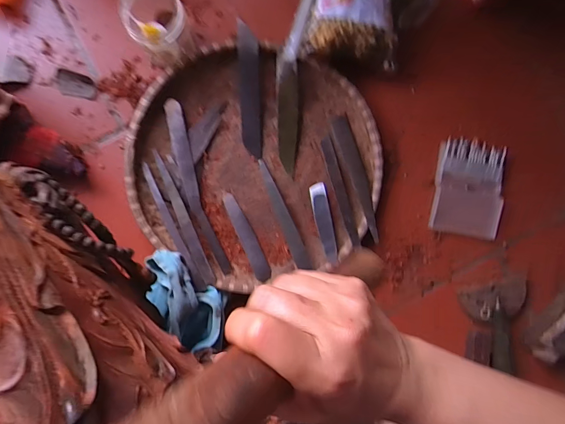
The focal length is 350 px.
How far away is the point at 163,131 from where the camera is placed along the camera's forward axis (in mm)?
478

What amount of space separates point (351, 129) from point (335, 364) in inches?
15.95

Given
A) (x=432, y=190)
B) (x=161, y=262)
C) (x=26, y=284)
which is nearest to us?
(x=26, y=284)

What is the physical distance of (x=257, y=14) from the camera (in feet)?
1.697

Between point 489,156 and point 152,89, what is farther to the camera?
point 489,156

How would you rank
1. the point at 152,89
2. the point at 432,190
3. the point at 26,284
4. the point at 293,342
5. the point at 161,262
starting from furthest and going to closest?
the point at 432,190 → the point at 152,89 → the point at 161,262 → the point at 26,284 → the point at 293,342

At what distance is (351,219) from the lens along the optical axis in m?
0.488

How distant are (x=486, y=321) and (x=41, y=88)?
699 mm

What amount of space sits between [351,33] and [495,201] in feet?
1.026

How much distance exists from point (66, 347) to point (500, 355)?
1.735 ft

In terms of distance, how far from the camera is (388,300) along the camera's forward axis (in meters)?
0.499

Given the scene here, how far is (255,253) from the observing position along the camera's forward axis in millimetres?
482

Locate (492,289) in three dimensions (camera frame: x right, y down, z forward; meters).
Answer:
(0.304, 0.112, 0.496)

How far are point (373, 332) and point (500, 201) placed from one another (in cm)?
42.8

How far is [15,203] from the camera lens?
0.899 ft

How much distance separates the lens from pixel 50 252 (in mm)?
267

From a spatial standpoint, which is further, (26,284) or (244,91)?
(244,91)

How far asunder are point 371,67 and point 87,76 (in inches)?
15.63

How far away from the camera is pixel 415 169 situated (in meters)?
0.522

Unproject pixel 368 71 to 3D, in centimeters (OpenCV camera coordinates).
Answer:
(12.2, -19.8, 49.8)

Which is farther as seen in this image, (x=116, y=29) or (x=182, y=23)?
(x=116, y=29)

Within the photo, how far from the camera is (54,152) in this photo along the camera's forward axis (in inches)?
17.62

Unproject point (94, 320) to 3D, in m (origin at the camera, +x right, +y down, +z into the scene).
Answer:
(-0.145, 0.084, 0.265)
